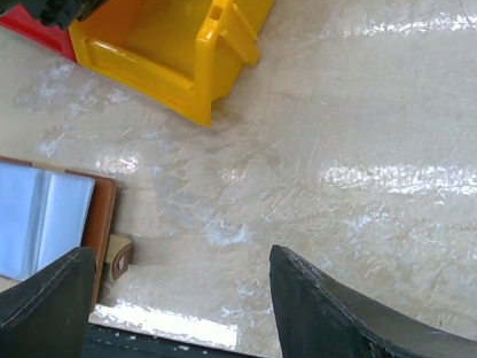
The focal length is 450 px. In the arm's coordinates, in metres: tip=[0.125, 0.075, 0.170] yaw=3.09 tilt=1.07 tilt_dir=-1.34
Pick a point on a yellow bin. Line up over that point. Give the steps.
Yellow bin: pixel (176, 36)
Where the gripper would land: (292, 258)
Error right in the image ≈ -0.080 m
Error up in the image ≈ 0.165 m
Image right, in the arm's axes = (cos(yaw), sin(yaw)) = (cos(3.09), sin(3.09)) = (-0.999, 0.052)
Image up, in the arm's axes = (-sin(yaw), cos(yaw)) = (-0.052, -0.999)
Move = error right · image right + error up · image up = -0.080 · (-0.999, 0.052) + 0.165 · (-0.052, -0.999) = (0.071, -0.169) m
New position = tip + move = (0.125, 0.075) + (0.071, -0.169) = (0.196, -0.094) m
Length of the move = √(0.071² + (-0.169)²) = 0.183 m
Lined up before moving (within 0.02 m)? 0.183 ≥ 0.02, so no
